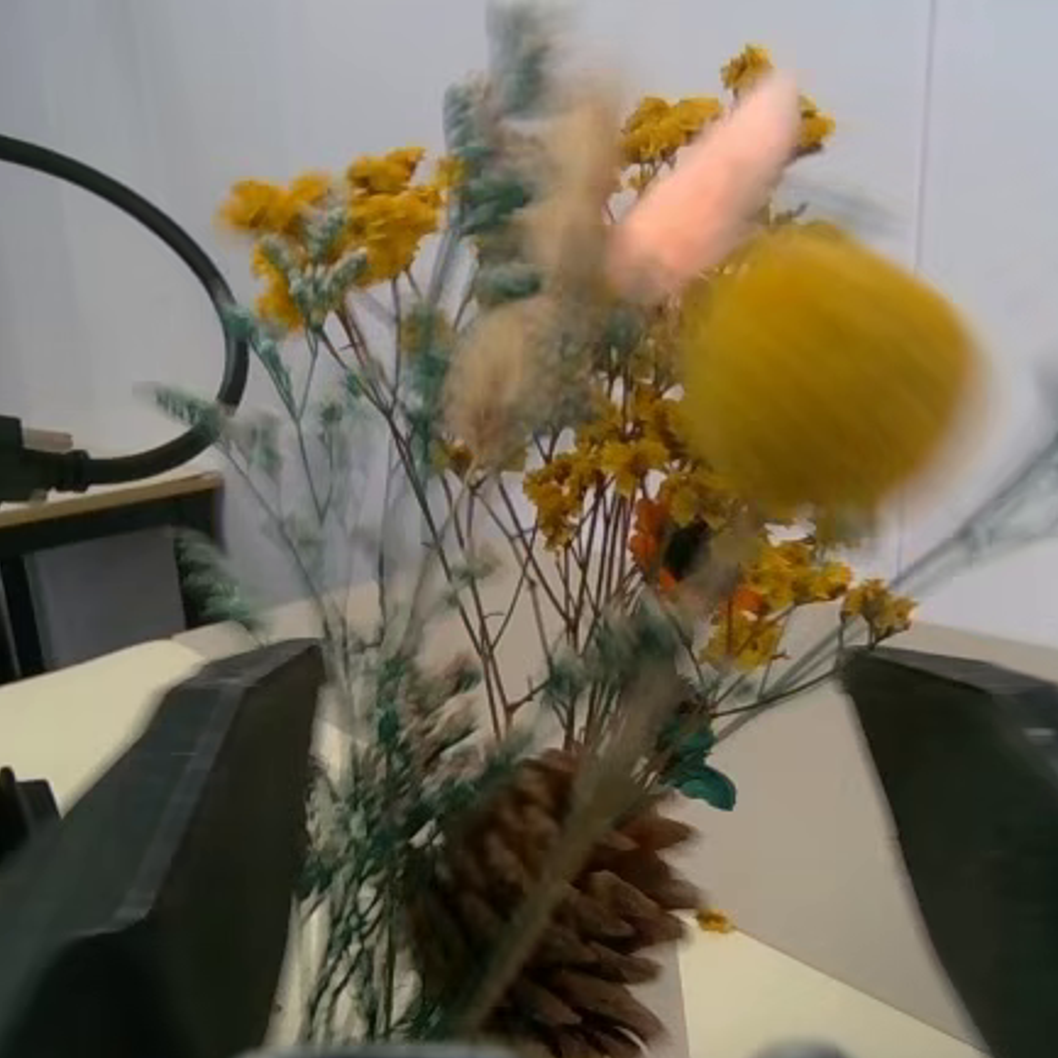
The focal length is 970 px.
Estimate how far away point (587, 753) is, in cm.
14.1
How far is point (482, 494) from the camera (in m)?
0.15
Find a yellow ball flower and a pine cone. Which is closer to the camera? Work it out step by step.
Yellow ball flower: pixel (829, 362), depth ≈ 9.8 cm
Pine cone: pixel (568, 1015), depth ≈ 14.3 cm
Compare the depths: 9.8 < 14.3
Closer to the camera: yellow ball flower
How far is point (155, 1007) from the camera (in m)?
0.06
